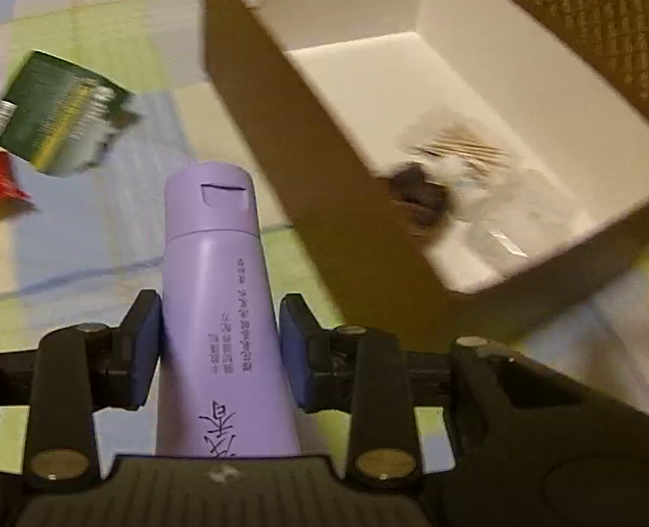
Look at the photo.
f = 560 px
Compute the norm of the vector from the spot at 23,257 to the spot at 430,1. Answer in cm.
46.2 cm.

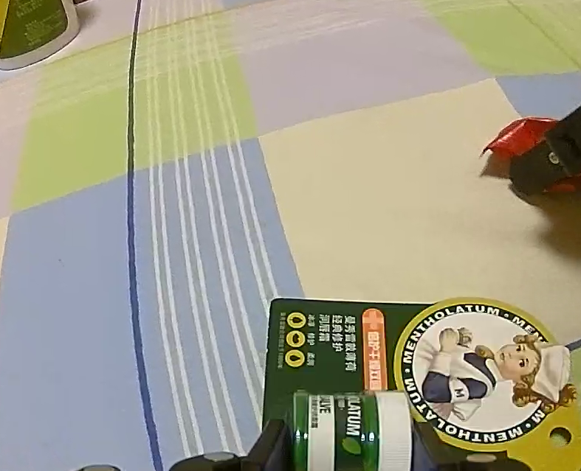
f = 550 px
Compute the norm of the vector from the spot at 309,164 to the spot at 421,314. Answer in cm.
11.2 cm.

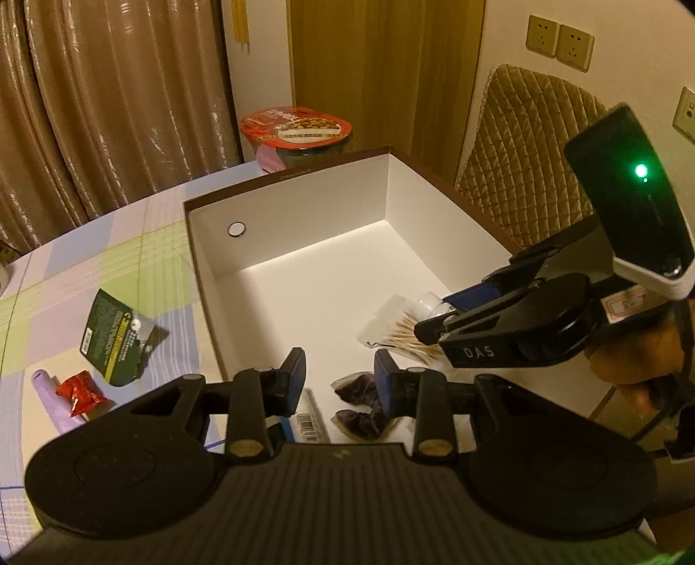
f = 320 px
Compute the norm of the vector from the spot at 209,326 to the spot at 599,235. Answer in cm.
24.8 cm.

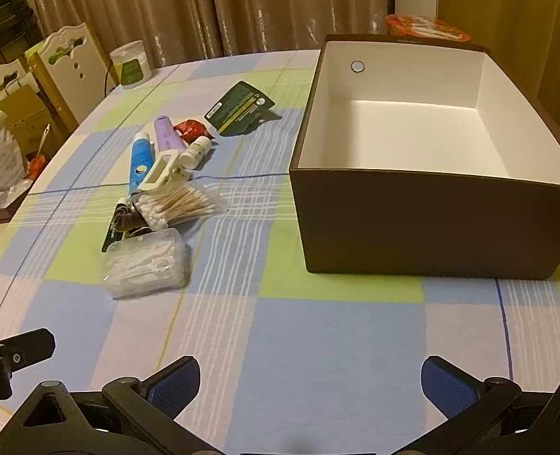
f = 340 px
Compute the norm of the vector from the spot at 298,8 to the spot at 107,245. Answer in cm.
151.7 cm.

